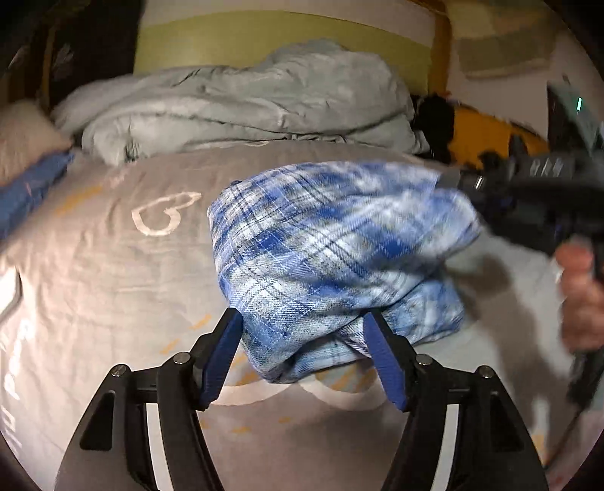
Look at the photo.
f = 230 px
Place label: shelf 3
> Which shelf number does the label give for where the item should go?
Shelf 3
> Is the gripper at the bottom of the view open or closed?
The gripper is open.
> what depth is the plaid shirt at pixel column 332, row 257 at
No need to be exact.
about 12cm
> At what distance from the camera does point column 195, row 99 appear? No need to be exact.
about 47cm
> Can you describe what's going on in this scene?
A blue and white plaid cloth item is bunched up on a bed covered with a greyish printed sheet, with a rumpled light-coloured blanket behind it. Two black gripper fingers reach in from the bottom of the view. On the right, a hand is holding another black device up against the cloth.
